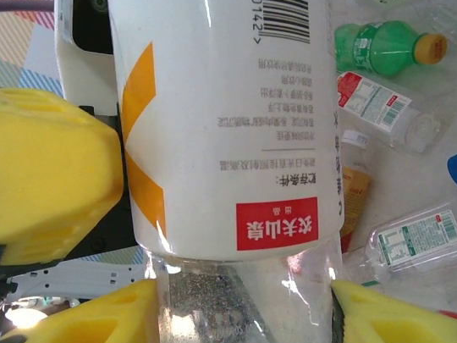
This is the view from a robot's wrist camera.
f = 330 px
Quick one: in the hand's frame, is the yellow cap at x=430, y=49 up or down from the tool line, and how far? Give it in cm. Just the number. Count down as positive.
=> -3.7
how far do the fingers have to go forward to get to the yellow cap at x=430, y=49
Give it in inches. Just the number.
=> 11.6
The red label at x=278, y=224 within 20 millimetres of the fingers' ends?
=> nope
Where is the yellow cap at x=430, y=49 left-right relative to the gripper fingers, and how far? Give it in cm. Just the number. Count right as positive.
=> 19.4
